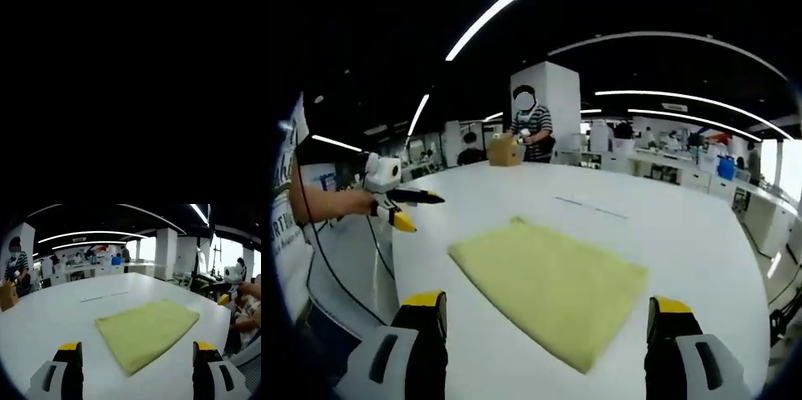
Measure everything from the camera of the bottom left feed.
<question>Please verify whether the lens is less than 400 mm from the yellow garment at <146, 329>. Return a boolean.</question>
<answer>true</answer>
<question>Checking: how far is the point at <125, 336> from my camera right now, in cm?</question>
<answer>Approximately 26.0 cm.</answer>
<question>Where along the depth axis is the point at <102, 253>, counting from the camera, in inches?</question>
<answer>About 208.3 in.</answer>
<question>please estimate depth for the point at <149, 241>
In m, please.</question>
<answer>4.572 m or so.</answer>
